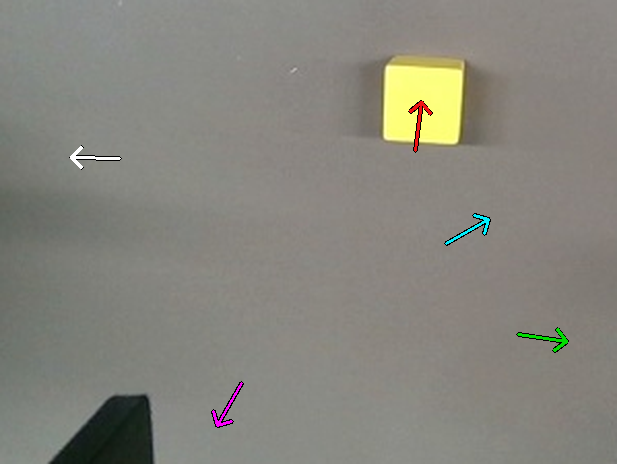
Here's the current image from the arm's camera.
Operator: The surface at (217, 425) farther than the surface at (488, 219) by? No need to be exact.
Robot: 11 centimetres
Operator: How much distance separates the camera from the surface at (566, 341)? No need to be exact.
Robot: 59 centimetres
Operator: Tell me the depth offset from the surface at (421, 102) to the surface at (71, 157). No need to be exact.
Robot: 12 centimetres
